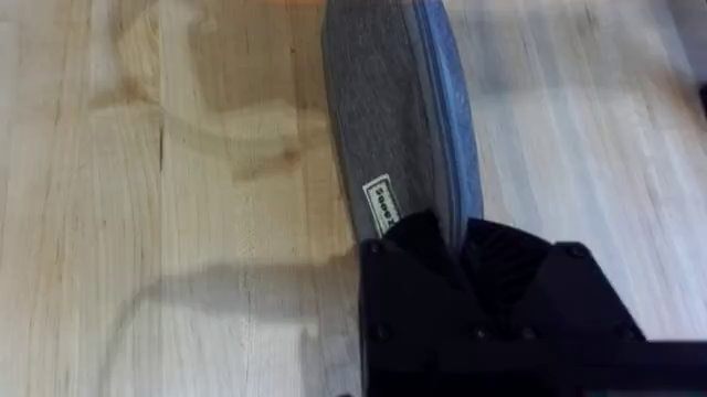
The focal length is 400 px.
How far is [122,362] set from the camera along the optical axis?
0.23 m

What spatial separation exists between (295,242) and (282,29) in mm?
162

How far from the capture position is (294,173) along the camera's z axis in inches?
10.75

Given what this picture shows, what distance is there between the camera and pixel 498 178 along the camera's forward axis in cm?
28.7

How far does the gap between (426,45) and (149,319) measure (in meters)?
0.22

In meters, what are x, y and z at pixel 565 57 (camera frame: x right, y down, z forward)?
(0.170, -0.115, 0.320)

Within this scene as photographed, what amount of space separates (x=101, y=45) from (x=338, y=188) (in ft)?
0.65

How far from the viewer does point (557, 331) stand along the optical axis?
10.2cm

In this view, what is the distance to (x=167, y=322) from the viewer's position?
24.2 centimetres

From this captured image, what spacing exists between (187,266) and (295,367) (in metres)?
0.09

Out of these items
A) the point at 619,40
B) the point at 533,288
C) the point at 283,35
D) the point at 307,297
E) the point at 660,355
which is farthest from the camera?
the point at 619,40

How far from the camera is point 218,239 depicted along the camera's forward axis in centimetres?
25.7

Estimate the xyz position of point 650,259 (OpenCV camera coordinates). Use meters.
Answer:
(0.210, 0.040, 0.281)

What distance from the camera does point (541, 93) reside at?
30.9 centimetres

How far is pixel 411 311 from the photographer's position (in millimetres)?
112

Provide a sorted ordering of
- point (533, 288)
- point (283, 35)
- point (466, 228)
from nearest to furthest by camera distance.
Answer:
point (533, 288), point (466, 228), point (283, 35)

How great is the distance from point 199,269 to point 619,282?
0.915ft

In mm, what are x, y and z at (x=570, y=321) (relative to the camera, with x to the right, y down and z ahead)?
(58, 31, 105)

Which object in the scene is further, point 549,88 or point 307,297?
point 549,88

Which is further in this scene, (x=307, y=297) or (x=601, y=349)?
(x=307, y=297)

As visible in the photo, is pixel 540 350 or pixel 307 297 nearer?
pixel 540 350

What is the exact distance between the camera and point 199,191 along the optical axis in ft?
0.87
